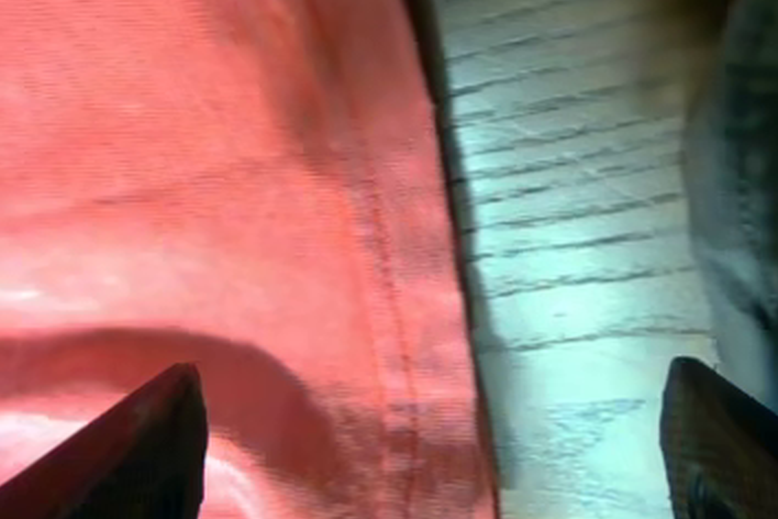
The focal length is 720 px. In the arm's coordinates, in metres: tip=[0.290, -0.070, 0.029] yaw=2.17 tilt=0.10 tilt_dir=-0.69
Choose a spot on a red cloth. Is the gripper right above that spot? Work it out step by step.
Red cloth: pixel (86, 163)
Where the gripper would land: (451, 250)
Offset right in the image ≈ -0.068 m
Offset up in the image ≈ 0.014 m
Image right, in the arm's axes = (cos(yaw), sin(yaw)) = (cos(2.17), sin(2.17)) = (-0.564, 0.826)
Image up, in the arm's axes = (-sin(yaw), cos(yaw)) = (-0.826, -0.564)
Move = offset right × image right + offset up × image up = -0.068 × (-0.564, 0.826) + 0.014 × (-0.826, -0.564) = (0.027, -0.064) m
Goal = tip + move = (0.290, -0.070) + (0.027, -0.064) = (0.317, -0.134) m
Distance to move = √(0.027² + (-0.064)²) = 0.069 m
Lined up (within 0.02 m)? 0.069 ≥ 0.02, so no
